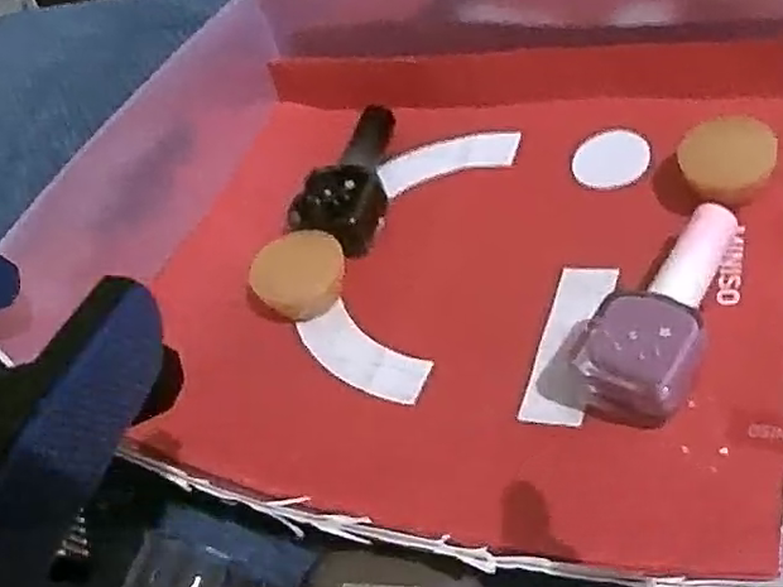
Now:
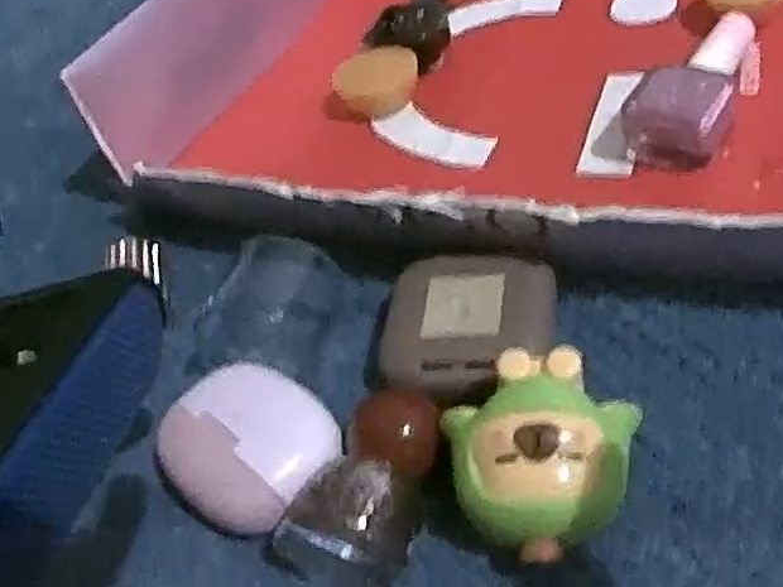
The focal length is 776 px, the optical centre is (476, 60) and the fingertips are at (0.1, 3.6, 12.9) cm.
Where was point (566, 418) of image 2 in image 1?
out of view
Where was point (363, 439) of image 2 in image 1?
out of view
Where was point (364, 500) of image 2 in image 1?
out of view
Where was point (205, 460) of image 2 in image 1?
out of view
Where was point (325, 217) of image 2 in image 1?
[232, 497]
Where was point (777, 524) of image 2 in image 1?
out of view
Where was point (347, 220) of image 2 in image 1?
[255, 505]
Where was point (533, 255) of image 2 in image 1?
[455, 568]
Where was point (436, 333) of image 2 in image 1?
out of view
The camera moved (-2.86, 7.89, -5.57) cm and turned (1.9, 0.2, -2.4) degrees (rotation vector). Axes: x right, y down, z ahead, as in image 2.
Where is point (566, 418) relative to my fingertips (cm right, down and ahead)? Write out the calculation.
Same point in image 1: out of view, so can't triangulate
Depth ≈ 15.7 cm
Right of the camera ≈ 2.0 cm
Down from the camera ≈ 7.9 cm
From the fingertips = (right, down, depth) - fingertips = (2.0, 7.9, 15.7) - (0.1, 3.6, 12.9) = (1.9, 4.3, 2.8) cm
Would closing now pinch that exact spot? no
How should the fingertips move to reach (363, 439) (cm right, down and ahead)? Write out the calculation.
Same point in image 1: out of view, so can't triangulate
Depth ≈ 17.5 cm
Right of the camera ≈ -2.8 cm
Down from the camera ≈ 9.4 cm
From the fingertips = (right, down, depth) - fingertips = (-2.8, 9.4, 17.5) - (0.1, 3.6, 12.9) = (-2.9, 5.8, 4.6) cm
Would closing now pinch that exact spot? no
